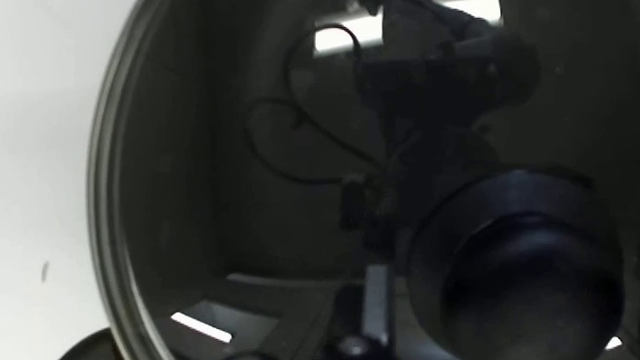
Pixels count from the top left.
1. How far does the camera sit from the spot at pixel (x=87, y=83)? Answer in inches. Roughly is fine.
13
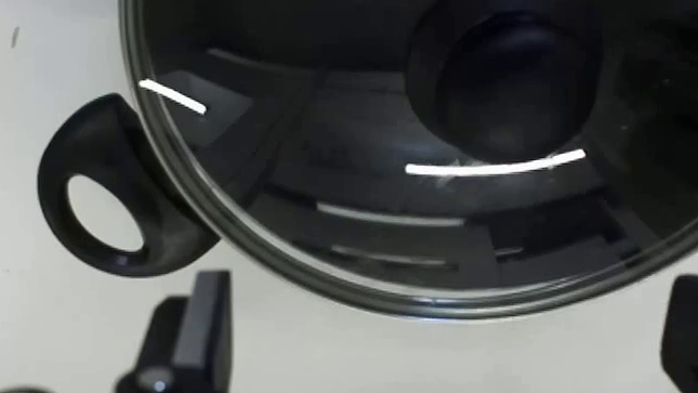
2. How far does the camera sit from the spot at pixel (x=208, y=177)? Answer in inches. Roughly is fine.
11
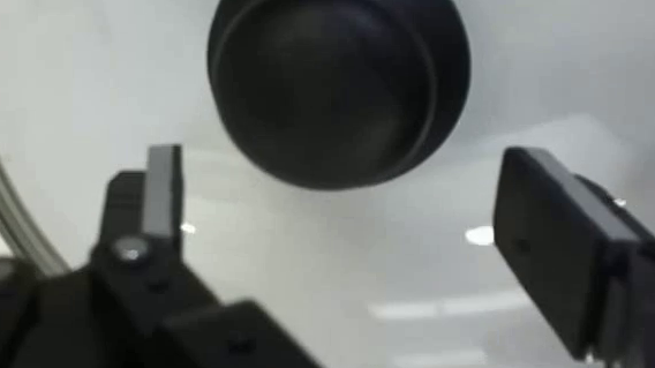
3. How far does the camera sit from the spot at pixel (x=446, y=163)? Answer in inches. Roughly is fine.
9
